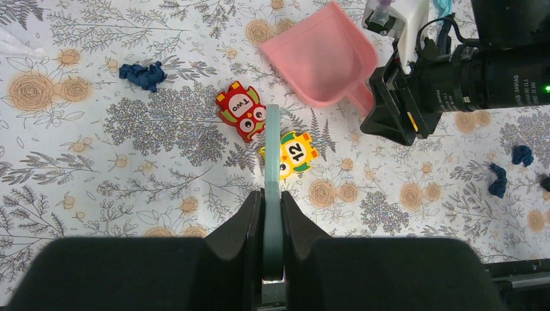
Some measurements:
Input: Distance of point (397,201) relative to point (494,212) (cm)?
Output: Roughly 19.2cm.
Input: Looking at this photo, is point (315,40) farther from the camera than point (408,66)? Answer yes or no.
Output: Yes.
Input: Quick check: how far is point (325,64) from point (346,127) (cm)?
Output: Roughly 9.7cm.
